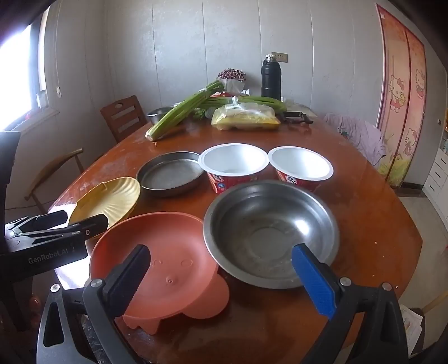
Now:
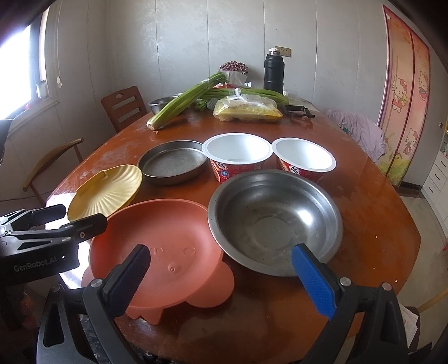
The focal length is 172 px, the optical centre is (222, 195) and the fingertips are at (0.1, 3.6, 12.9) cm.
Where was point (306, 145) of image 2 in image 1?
[303, 153]
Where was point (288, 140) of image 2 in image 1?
[284, 149]
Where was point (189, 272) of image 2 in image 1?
[186, 284]
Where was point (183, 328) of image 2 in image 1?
[180, 338]
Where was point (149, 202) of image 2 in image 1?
[147, 215]
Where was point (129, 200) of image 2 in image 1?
[128, 212]
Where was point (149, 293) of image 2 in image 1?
[147, 305]
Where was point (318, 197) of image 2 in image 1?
[315, 207]
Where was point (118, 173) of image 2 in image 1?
[117, 185]
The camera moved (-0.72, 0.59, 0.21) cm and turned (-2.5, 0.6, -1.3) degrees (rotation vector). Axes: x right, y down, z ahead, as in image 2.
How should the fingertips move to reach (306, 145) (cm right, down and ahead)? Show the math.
Match in image 1: (303, 153)
Lens distortion: too large to triangulate
Depth ~ 27.4 cm
Right of the camera ~ 15.3 cm
Down from the camera ~ -9.1 cm
Offset = (right, down, depth) - fingertips = (15.3, -9.1, 27.4) - (0.1, 3.6, 12.9) = (15.2, -12.7, 14.5) cm
If I closed now, would that point be between the fingertips? no
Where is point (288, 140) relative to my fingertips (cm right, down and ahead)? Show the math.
Match in image 1: (284, 149)
Lens distortion: small
Corrected for the turn = (284, 149) rotated by (2.5, -0.6, 1.3) degrees = (284, 142)
Disparity in x = 284 - 288 = -4 px, too small to triangulate
Depth ~ 27.4 cm
Right of the camera ~ 11.6 cm
Down from the camera ~ -9.7 cm
Offset = (right, down, depth) - fingertips = (11.6, -9.7, 27.4) - (0.1, 3.6, 12.9) = (11.5, -13.3, 14.5) cm
If I closed now, would that point be between the fingertips? no
